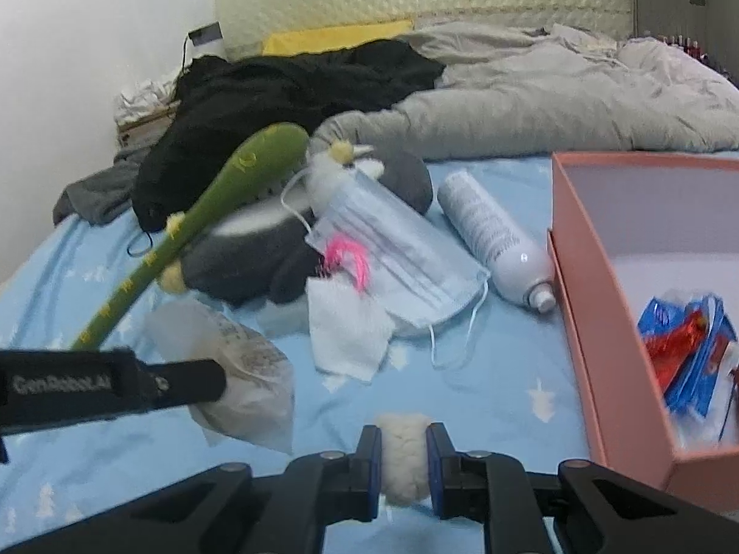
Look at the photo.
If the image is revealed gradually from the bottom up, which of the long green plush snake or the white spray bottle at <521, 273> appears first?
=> the white spray bottle
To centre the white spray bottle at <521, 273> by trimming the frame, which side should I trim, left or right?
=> left
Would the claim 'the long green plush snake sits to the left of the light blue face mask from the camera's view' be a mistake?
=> no
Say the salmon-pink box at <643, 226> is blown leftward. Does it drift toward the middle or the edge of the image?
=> the middle
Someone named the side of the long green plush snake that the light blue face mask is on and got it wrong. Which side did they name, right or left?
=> left
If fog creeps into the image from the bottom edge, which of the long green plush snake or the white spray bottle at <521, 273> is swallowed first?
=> the white spray bottle
